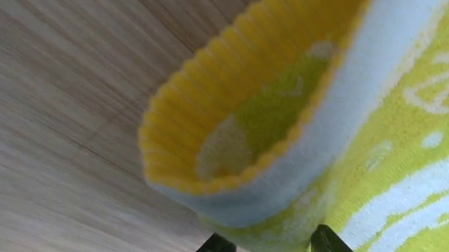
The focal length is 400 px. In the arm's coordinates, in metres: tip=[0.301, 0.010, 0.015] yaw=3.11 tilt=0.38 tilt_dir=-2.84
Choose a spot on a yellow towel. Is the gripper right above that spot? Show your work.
Yellow towel: pixel (370, 102)
Spot straight below the gripper: (275, 229)
Offset right in the picture ~ 0.031 m
Offset up in the picture ~ 0.048 m
Picture right, in the arm's axes = (cos(yaw), sin(yaw)) = (cos(3.11), sin(3.11)) = (-1.000, 0.032)
Picture up, in the arm's axes = (-sin(yaw), cos(yaw)) = (-0.032, -1.000)
Move = offset right * picture right + offset up * picture up = 0.031 * (-1.000, 0.032) + 0.048 * (-0.032, -1.000) = (-0.033, -0.047) m
New position = tip + move = (0.301, 0.010) + (-0.033, -0.047) = (0.268, -0.037) m
Distance to move = sqrt((-0.033)**2 + (-0.047)**2) = 0.057 m
Lined up (within 0.02 m)? 0.057 >= 0.02, so no
